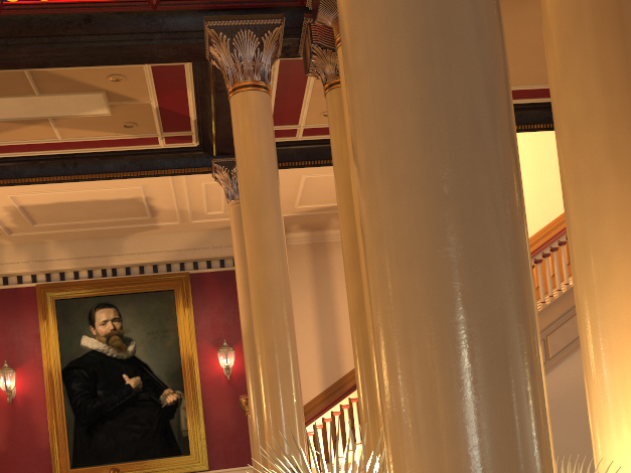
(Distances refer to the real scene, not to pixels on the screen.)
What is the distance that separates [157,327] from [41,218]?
8.77ft

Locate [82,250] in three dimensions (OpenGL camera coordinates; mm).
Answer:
(-3869, -269, -15119)

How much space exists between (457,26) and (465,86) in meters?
0.12

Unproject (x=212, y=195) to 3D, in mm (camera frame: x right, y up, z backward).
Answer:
(-1539, 569, -13652)

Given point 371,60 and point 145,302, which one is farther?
point 145,302

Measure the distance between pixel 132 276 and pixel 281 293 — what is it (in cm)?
854

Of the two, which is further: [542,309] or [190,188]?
[190,188]

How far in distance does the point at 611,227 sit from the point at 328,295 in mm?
13353

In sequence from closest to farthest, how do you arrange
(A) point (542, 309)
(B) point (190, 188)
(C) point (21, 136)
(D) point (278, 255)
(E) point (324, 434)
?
(D) point (278, 255), (C) point (21, 136), (A) point (542, 309), (B) point (190, 188), (E) point (324, 434)

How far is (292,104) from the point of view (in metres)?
10.4

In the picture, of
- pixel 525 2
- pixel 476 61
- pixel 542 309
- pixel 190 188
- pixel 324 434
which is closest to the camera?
pixel 476 61

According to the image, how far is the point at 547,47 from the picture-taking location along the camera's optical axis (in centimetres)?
299

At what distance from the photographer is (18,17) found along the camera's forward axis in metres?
7.98

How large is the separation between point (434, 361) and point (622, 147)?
137 cm

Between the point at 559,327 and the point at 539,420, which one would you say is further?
the point at 559,327

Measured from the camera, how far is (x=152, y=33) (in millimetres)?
8116

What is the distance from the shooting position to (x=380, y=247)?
70.7 inches

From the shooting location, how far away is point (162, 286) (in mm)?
15442

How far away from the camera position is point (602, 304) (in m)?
2.67

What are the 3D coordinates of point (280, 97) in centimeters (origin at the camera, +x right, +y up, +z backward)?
(-40, 149, -1020)

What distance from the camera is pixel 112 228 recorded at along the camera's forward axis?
1476 cm

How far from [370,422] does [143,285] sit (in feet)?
29.2

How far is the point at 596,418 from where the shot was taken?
8.70ft
